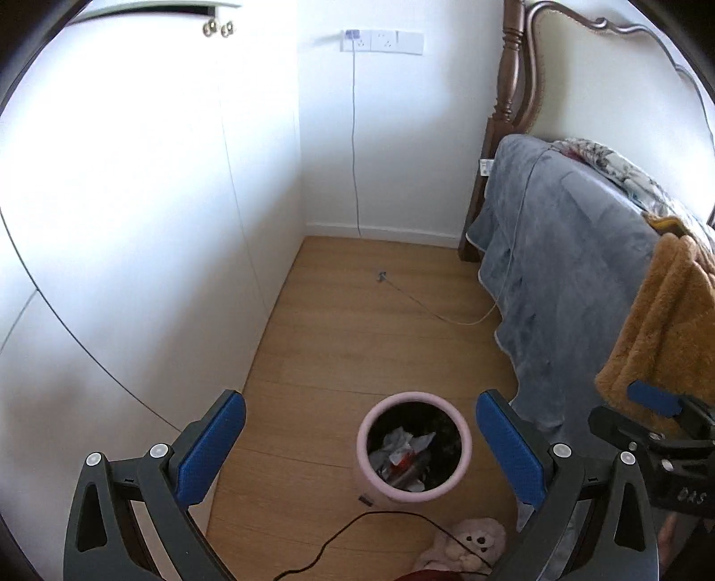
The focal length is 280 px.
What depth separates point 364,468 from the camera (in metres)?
0.336

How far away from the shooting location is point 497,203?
25.12 inches

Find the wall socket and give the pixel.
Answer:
(382, 41)

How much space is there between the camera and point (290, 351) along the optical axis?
0.719 metres

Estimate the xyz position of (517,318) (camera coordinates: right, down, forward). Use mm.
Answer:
(334, 19, 515)

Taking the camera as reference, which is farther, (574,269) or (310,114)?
(310,114)

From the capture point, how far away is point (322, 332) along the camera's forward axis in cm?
76.5

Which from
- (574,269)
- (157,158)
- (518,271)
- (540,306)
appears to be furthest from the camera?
(518,271)

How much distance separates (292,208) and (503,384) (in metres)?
0.850

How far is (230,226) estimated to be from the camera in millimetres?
512

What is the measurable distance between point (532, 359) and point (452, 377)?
25.6 centimetres

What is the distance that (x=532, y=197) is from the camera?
1.497ft

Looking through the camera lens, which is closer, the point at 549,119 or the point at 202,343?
the point at 202,343

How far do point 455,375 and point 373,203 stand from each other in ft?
2.208

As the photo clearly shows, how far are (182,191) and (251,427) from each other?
0.516m

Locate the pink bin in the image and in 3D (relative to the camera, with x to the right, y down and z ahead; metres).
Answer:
(413, 404), at (0.087, 0.153, 0.421)

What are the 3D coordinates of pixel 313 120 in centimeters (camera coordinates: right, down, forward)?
(-15.2, -62.0, 74.2)

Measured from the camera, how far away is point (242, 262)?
1.924 ft

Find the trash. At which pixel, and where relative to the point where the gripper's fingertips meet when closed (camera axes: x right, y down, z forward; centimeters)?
(409, 452), offset (9.7, 23.7, 34.2)

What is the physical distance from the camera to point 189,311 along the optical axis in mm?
407
